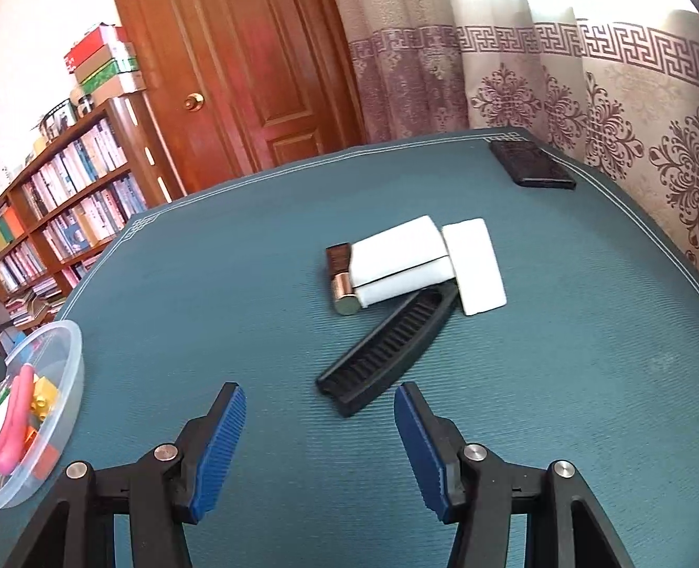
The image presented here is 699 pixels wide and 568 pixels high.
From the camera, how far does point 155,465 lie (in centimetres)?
6.1

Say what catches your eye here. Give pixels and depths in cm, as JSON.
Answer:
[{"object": "teal table mat", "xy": [228, 281], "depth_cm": 27.7}, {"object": "black ridged plastic comb", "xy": [388, 347], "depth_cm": 17.4}, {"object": "brown-and-gold battery", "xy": [342, 281], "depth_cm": 21.4}]

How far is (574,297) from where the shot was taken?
18.1cm

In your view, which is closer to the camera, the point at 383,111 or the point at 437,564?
the point at 437,564

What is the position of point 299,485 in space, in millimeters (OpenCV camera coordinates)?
(-22, 96, 131)

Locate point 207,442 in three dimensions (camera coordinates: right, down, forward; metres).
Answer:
(-0.038, 0.043, 0.075)

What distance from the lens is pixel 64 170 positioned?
89.5 cm

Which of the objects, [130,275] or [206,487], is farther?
[130,275]

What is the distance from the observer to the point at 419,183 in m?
0.351

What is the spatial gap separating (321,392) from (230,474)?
6.9 centimetres

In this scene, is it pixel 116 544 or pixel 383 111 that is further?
pixel 383 111

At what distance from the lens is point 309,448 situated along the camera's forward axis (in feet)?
0.479

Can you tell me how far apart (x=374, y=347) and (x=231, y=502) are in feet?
0.376

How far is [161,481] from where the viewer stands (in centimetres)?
5.6

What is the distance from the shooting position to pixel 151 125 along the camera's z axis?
981mm

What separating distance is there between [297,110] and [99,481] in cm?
119.9

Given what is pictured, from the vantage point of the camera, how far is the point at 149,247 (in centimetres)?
39.7

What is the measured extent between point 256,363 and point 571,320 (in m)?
0.206
